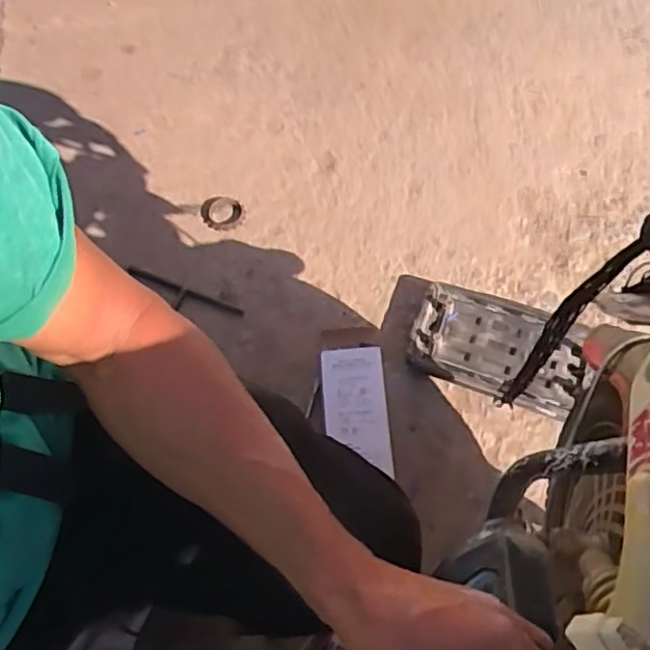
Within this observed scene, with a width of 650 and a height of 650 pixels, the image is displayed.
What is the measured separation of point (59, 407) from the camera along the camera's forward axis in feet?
1.699

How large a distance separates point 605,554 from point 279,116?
0.905 metres

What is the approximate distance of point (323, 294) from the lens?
3.275 ft

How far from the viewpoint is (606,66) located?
1.216m

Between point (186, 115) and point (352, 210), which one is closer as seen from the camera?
point (352, 210)

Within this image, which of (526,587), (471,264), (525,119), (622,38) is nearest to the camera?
(526,587)

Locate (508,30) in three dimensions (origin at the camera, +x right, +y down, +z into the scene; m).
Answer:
(0.358, -0.574, 1.279)

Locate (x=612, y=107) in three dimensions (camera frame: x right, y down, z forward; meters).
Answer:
(0.516, -0.391, 1.178)

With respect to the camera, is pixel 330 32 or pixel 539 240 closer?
pixel 539 240

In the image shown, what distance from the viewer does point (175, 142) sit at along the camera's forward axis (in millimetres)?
1151

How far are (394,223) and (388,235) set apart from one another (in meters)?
0.028

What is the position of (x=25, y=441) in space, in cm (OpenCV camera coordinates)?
(-22.3, 8.7, 48.7)

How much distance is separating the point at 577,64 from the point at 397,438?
80.8cm

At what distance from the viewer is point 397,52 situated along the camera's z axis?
124.3cm

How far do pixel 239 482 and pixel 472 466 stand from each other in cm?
54.7

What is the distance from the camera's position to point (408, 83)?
1229mm

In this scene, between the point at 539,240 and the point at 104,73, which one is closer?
the point at 539,240

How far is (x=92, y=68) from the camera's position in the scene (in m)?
1.211

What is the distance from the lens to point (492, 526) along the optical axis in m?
0.555

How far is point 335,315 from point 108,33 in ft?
2.461

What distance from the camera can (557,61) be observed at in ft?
4.034

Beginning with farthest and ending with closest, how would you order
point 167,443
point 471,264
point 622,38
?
1. point 622,38
2. point 471,264
3. point 167,443

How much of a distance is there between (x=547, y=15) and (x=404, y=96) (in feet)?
1.138
